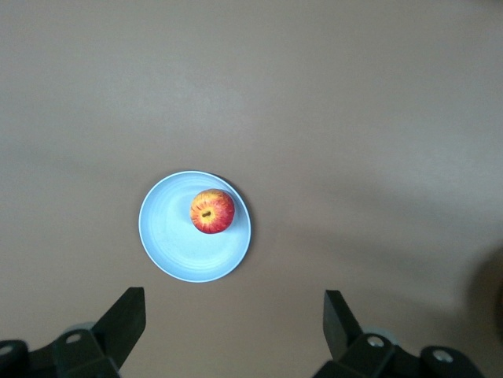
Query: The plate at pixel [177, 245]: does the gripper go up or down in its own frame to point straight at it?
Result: You'd move down.
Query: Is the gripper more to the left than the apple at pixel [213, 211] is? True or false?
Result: False
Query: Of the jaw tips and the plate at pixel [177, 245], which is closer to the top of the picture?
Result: The plate at pixel [177, 245] is nearer the top of the picture than the jaw tips.
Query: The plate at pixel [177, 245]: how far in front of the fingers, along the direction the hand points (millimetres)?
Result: 391 millimetres in the pointing direction.
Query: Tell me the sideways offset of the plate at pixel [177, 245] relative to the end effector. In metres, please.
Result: It comes to 0.132 metres left.
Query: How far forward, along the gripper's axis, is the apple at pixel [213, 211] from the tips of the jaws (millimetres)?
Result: Around 323 millimetres to go.
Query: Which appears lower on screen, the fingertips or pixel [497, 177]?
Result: The fingertips are lower in the picture.
